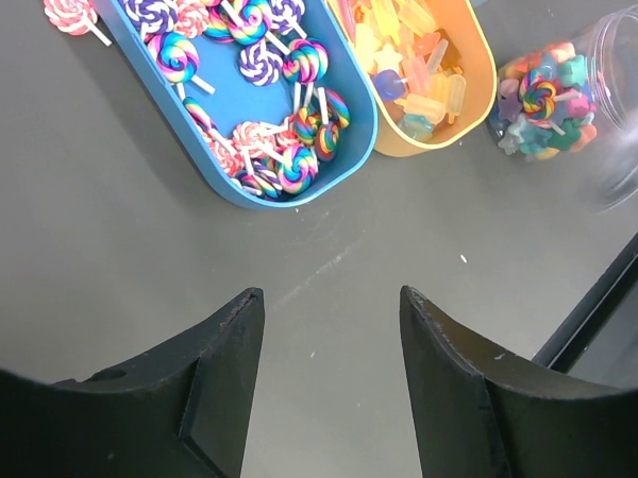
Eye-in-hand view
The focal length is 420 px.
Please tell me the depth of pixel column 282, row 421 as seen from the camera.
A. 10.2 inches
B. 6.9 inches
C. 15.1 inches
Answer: A
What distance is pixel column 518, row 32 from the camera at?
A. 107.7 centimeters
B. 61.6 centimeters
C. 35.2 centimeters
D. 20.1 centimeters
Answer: C
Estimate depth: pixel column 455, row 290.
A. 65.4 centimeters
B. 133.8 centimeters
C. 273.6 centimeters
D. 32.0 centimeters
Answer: D
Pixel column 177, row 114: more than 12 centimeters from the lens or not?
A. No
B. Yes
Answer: B
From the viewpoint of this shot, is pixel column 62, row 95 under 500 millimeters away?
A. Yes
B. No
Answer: A
